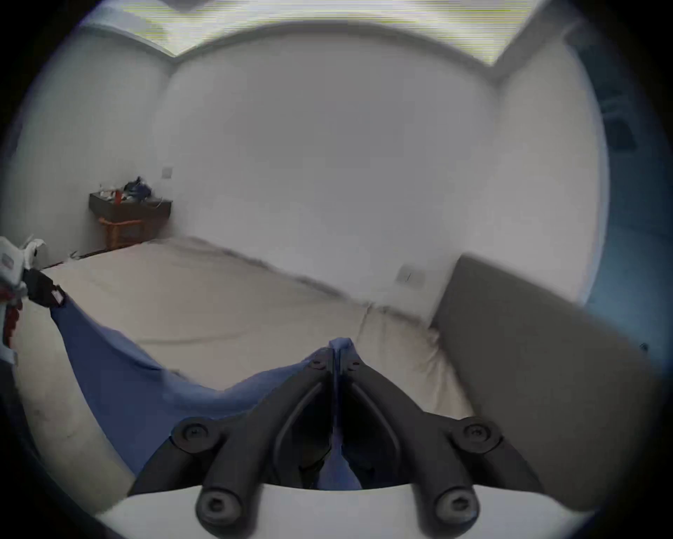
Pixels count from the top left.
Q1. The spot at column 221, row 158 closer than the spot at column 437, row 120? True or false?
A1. False.

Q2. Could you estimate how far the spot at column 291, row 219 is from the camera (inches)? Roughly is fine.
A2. 48 in.

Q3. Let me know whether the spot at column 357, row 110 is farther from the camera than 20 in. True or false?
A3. True.

